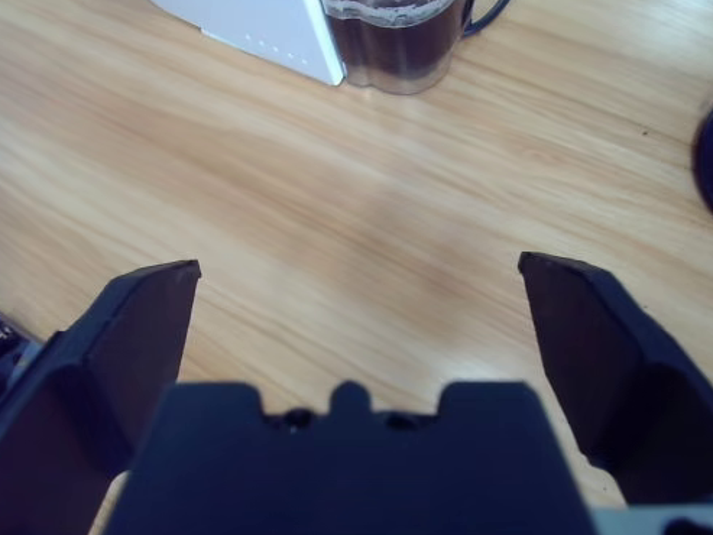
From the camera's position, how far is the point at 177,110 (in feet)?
1.093

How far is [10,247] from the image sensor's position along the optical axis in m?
0.338

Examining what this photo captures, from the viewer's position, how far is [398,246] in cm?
29.0

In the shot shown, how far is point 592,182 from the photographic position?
277mm

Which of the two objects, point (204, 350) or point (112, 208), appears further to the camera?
point (112, 208)

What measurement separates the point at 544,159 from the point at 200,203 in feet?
0.792

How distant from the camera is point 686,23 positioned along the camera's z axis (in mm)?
284

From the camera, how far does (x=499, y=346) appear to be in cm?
27.0

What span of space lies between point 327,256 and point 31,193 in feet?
0.828

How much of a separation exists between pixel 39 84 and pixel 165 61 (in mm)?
117

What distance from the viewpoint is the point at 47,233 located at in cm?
33.4

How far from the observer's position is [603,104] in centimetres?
28.4

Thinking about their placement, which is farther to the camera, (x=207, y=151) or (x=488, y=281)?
(x=207, y=151)

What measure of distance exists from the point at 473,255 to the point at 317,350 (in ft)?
0.398

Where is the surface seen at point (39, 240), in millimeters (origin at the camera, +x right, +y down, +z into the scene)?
(-250, -21, 334)

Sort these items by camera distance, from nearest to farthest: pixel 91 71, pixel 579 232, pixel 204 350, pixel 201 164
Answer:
pixel 579 232
pixel 204 350
pixel 201 164
pixel 91 71

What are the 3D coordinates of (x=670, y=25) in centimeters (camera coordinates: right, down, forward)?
(20.6, -15.9, 28.5)

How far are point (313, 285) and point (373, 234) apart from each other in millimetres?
54

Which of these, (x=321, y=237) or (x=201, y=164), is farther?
(x=201, y=164)

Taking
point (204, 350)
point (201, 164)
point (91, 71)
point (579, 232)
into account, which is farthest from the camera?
point (91, 71)

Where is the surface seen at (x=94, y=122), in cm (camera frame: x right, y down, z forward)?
(-21.0, -11.6, 34.3)

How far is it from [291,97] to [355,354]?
19.3 centimetres

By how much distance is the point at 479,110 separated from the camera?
11.67 inches
